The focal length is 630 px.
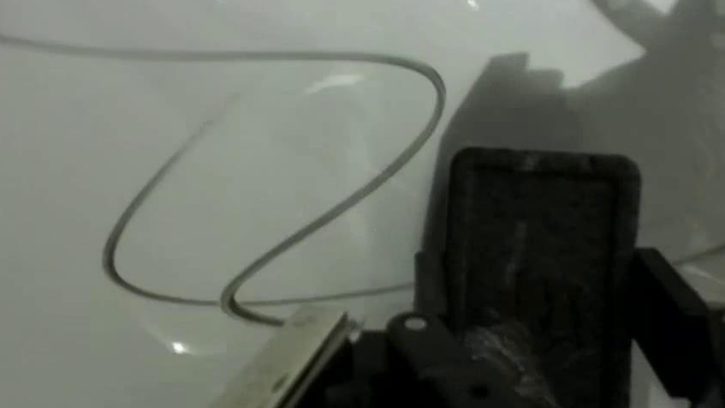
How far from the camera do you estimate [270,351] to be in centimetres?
11.4

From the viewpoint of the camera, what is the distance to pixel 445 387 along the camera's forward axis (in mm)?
94

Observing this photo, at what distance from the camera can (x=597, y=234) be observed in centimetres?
14.9

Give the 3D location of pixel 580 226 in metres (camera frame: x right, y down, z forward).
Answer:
(0.053, 0.006, 0.149)

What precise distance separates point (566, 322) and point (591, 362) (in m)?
0.012

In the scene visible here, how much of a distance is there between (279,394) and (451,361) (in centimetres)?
2.9

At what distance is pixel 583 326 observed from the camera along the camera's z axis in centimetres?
15.0

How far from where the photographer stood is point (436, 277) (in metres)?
0.146

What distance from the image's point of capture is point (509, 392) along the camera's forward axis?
9.3 cm

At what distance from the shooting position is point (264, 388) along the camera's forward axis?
0.103 m

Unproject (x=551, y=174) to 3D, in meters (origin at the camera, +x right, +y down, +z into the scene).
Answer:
(0.046, -0.007, 0.149)

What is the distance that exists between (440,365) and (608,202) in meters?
0.071

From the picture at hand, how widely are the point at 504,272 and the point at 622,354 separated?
3.5 centimetres

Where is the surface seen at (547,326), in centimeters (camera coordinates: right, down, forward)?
(4.6, 3.0, 15.2)

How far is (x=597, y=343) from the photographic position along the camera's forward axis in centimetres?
15.0

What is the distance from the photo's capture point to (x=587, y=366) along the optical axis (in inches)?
5.92

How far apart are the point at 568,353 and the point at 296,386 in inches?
3.11

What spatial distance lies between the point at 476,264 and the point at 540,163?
0.029m
